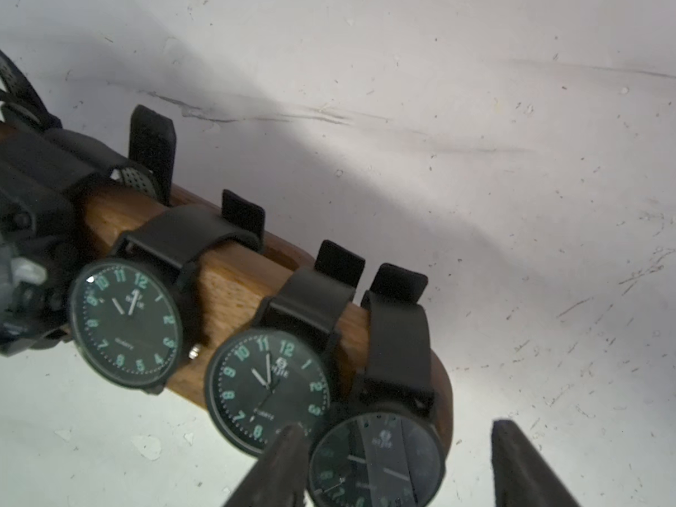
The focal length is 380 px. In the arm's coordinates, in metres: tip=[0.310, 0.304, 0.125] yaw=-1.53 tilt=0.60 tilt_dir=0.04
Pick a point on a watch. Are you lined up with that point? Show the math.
Watch: at (376, 468)
Spot straight below the gripper: (396, 432)
Error right in the picture ≈ -0.005 m
Error up in the picture ≈ -0.010 m
Picture right, in the arm's axes = (cos(yaw), sin(yaw)) = (cos(-1.53), sin(-1.53)) = (0.041, -0.999)
Picture up, in the arm's axes = (-sin(yaw), cos(yaw)) = (0.999, 0.041)
Move = error right × picture right + error up × picture up = -0.005 × (0.041, -0.999) + (-0.010) × (0.999, 0.041) = (-0.010, 0.005) m
Target = tip + move = (0.310, 0.304) + (-0.010, 0.005) = (0.300, 0.309) m
Length of the move = √((-0.010)² + 0.005²) = 0.011 m
Lined up (within 0.02 m)? 0.011 < 0.02, so yes
